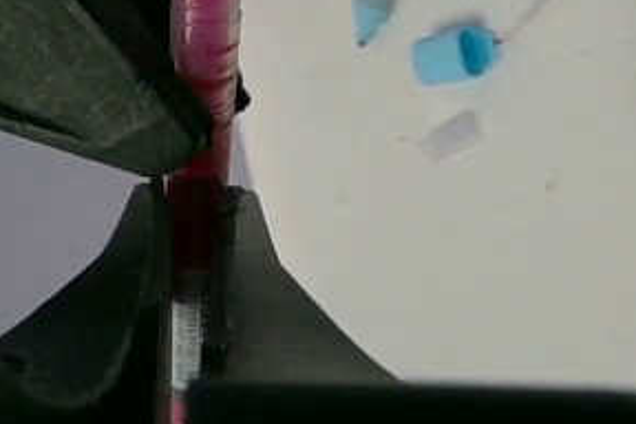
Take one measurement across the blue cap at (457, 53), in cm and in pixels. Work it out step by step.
Physical size ≈ 4.1 cm
Opposite edges: (414, 60), (497, 48)
Size in the image = √((497 - 414)² + (60 - 48)²) = 84 px
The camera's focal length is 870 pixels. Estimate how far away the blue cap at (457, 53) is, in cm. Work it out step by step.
Depth = focal length × physical size / size in the image = 870 × 4.1 / 84 = 42.5 cm
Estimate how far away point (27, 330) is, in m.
0.086
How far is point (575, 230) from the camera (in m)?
0.369
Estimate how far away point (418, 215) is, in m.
0.479
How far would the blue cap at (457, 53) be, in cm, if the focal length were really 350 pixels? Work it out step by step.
Depth = focal length × physical size / size in the image = 350 × 4.1 / 84 = 17.1 cm
